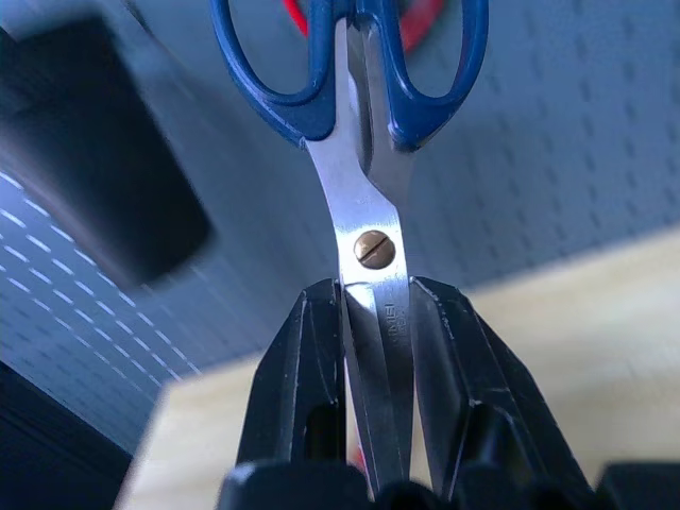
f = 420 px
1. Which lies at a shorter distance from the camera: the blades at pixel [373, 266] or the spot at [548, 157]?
The closer one is the blades at pixel [373, 266].
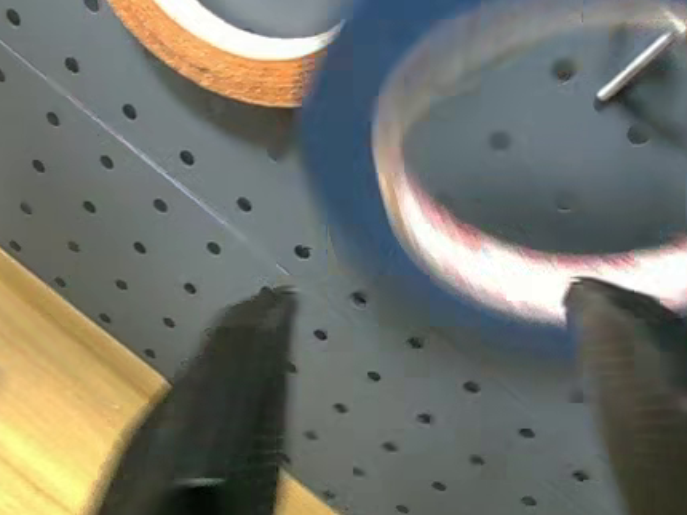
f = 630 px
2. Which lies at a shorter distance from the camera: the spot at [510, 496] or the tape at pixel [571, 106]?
The closer one is the tape at pixel [571, 106].
